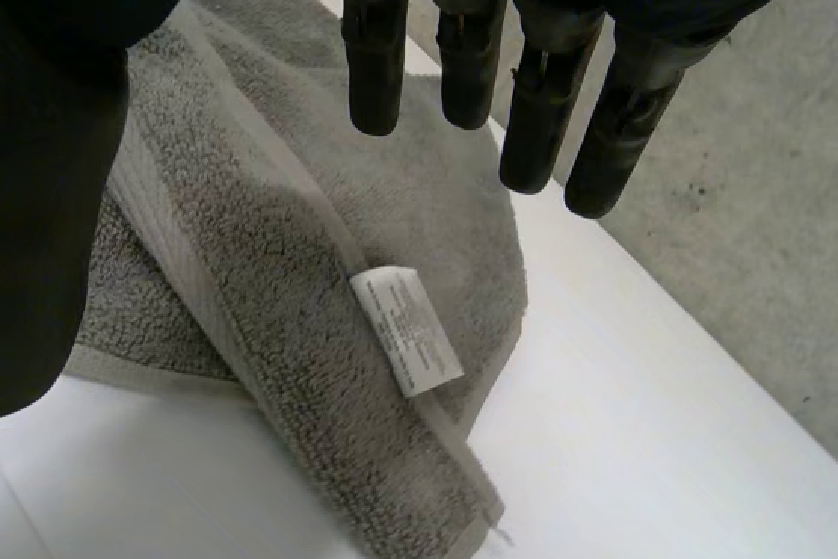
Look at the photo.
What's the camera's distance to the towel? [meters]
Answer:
0.200 m.
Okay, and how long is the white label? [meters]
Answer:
0.047 m.
